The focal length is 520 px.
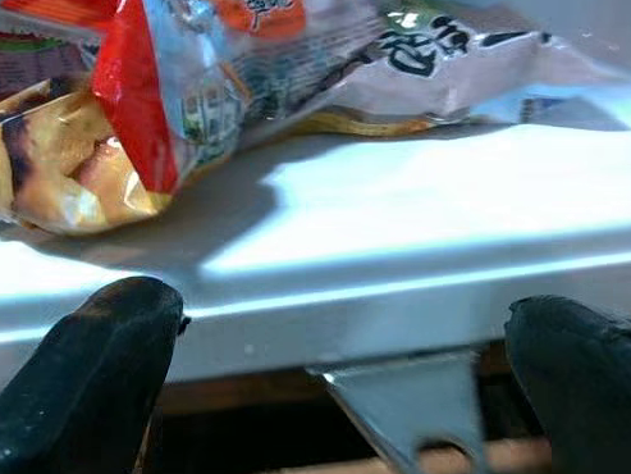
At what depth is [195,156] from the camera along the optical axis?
13.4 cm

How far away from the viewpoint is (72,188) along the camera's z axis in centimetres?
12.5

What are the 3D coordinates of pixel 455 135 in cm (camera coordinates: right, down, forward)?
(5.1, -3.7, 19.3)

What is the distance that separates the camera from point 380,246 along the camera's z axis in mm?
129

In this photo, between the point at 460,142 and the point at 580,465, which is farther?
the point at 460,142

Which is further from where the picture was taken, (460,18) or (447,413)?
(460,18)

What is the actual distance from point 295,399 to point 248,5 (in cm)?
12.0

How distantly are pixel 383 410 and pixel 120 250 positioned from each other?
7.9 centimetres

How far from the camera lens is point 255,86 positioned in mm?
170

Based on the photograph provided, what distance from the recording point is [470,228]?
13.3cm

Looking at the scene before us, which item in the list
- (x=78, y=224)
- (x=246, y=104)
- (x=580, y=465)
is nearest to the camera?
(x=580, y=465)

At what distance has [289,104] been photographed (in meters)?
0.176

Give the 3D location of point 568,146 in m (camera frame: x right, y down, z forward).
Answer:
(0.087, -0.031, 0.179)

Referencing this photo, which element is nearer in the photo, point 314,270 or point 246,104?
point 314,270

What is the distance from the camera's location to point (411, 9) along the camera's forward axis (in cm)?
19.9

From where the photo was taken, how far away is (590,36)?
28.1 cm

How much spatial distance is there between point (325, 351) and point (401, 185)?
0.061 meters

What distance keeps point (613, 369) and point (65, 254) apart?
12.5 centimetres

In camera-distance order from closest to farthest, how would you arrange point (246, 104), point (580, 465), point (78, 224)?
point (580, 465) → point (78, 224) → point (246, 104)

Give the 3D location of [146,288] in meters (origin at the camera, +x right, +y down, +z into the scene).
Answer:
(-0.030, 0.009, 0.090)

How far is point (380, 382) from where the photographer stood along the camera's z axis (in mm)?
128

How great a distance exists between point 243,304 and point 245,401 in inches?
1.10

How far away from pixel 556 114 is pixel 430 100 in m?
0.058
